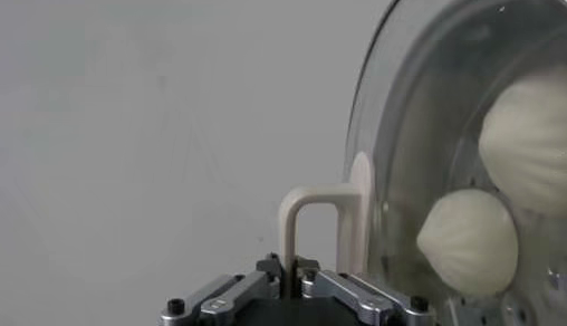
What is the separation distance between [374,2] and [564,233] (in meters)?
0.395

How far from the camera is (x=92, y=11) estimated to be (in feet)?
1.637

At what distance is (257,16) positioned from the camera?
50.6cm

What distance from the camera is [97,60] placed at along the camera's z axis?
1.654 feet

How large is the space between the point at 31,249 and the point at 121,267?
0.135m

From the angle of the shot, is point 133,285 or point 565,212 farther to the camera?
point 133,285

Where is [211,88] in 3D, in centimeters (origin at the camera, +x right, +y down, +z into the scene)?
(-10.1, -10.3, 51.2)

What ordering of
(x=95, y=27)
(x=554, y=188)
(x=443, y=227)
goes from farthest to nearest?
1. (x=95, y=27)
2. (x=443, y=227)
3. (x=554, y=188)

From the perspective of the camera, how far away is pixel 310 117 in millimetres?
521

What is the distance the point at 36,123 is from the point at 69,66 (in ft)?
0.311

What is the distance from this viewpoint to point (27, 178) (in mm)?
510

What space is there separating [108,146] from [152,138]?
2.53 inches

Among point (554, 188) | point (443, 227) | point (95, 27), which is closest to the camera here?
point (554, 188)

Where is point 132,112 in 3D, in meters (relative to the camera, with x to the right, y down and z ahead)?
(-0.214, -0.071, 0.510)

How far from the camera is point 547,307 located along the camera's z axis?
9.01 inches

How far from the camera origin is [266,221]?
52.7 centimetres

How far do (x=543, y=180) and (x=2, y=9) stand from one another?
2.108 ft

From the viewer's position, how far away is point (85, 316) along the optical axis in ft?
1.714

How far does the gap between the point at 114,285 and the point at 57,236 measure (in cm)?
11.0

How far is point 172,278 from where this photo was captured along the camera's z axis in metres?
0.525

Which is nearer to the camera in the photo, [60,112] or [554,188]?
[554,188]

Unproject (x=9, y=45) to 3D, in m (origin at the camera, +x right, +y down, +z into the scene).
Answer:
(-0.384, -0.165, 0.498)
